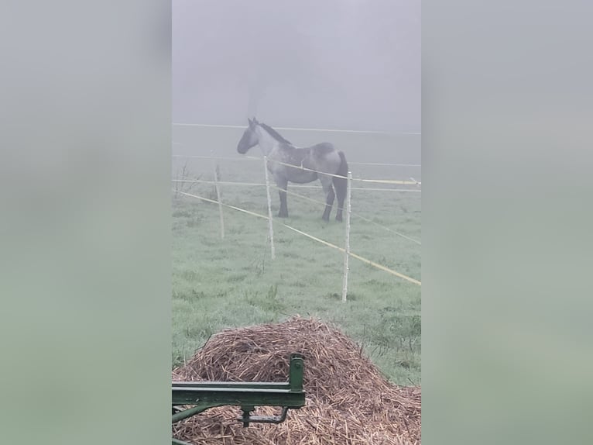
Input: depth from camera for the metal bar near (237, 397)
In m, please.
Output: 4.15
